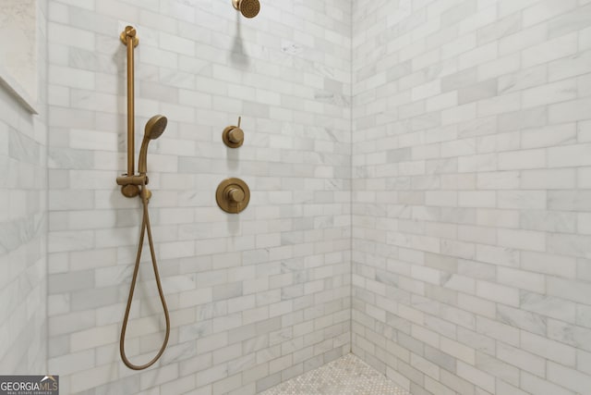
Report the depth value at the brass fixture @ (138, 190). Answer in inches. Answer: 53.4
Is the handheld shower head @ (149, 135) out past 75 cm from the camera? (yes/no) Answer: Yes.
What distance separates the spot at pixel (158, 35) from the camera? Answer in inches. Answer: 55.5
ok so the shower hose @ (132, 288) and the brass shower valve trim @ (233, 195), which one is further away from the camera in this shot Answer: brass shower valve trim
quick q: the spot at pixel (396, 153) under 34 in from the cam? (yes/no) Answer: No.
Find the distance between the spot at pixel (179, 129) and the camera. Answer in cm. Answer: 145.9
